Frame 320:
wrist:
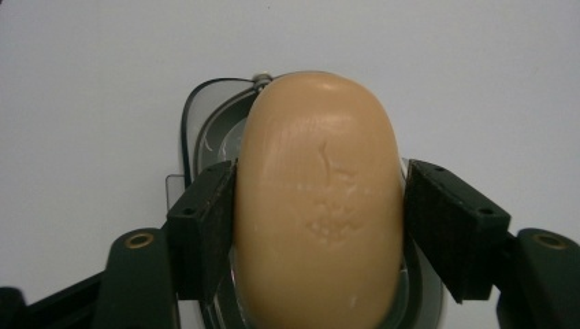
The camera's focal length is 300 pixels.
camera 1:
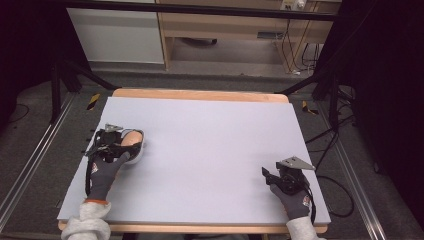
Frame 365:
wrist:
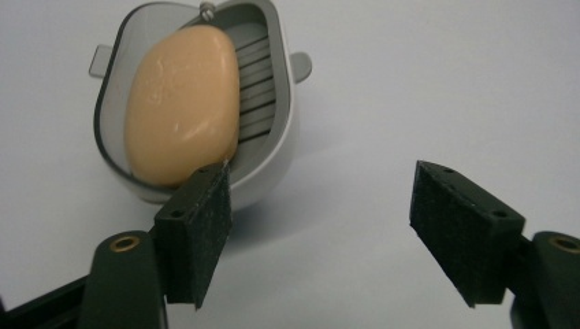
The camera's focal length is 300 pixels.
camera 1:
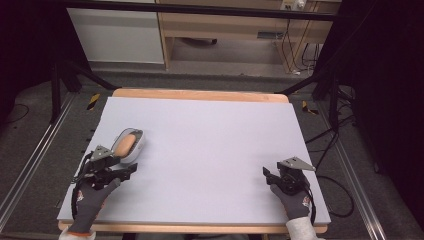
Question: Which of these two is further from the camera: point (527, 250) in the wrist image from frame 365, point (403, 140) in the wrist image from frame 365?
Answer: The farther one is point (403, 140) in the wrist image from frame 365.

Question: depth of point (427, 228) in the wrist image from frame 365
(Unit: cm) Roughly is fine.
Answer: Roughly 9 centimeters from the viewpoint.

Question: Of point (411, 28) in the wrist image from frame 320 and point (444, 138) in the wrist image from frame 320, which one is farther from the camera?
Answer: It's point (411, 28) in the wrist image from frame 320.

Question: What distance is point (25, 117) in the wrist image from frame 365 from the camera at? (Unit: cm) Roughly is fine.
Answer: Close to 18 centimeters.

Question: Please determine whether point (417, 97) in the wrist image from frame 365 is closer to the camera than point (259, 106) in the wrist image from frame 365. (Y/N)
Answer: N

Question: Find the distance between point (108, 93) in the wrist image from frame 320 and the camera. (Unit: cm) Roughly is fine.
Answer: Roughly 19 centimeters from the viewpoint.

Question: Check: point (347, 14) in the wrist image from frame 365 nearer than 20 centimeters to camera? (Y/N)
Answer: N

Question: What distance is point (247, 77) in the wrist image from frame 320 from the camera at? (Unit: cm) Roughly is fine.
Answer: Somewhere near 20 centimeters.

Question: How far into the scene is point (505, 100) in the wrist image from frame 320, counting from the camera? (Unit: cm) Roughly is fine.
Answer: About 21 centimeters.

